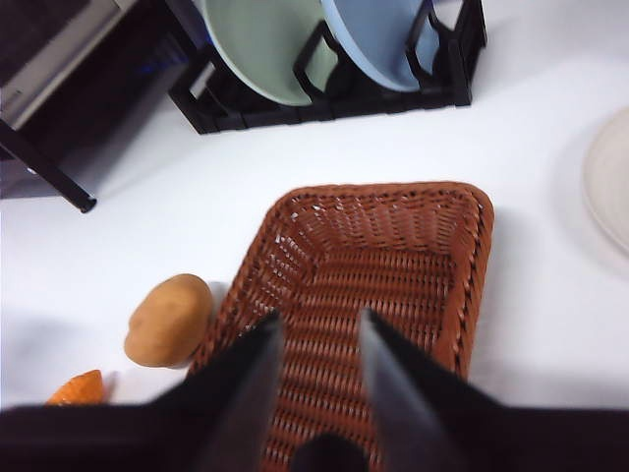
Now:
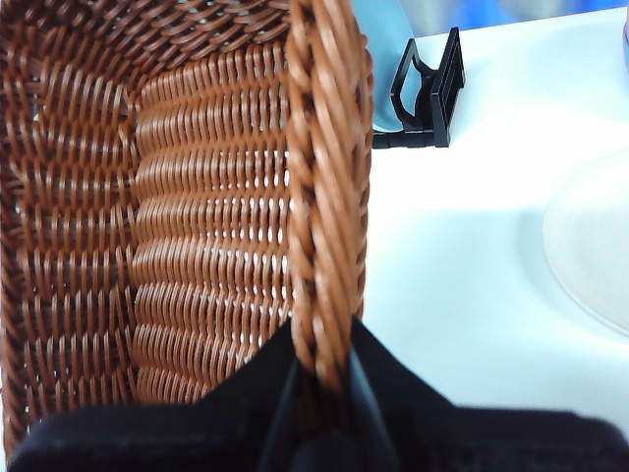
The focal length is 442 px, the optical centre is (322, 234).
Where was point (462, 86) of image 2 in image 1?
[483, 45]
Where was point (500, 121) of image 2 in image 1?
[527, 76]
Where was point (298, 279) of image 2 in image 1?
moved
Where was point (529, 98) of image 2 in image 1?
[558, 51]
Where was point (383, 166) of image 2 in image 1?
[399, 131]
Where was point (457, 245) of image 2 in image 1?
hidden
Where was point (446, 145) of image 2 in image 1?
[468, 103]
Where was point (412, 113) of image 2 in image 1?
[429, 72]
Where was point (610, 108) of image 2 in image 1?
out of view
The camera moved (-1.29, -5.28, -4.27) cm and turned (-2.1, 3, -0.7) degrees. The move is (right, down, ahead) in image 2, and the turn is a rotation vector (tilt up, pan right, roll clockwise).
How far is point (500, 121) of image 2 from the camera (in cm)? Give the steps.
In image 1: (527, 76)
Lens distortion: small
Corrected for the turn = (527, 76) rotated by (2.1, -3, 0.7) degrees = (504, 64)
Parallax in y = 64 − 121 = -57 px
Pixels from centre = 64 − 234 = -170 px
Depth = (focal length × move down − pixels from centre × move ahead) / parallax = (442 × (-5.28) − (-170) × (-4.27)) / (-57) = (-2333.76 − 725.9) / (-57) = -3059.66 / (-57) = 53.7 cm
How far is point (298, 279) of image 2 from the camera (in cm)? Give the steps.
In image 1: it moved, so can't triangulate
Estimated depth ≈ 10.2 cm
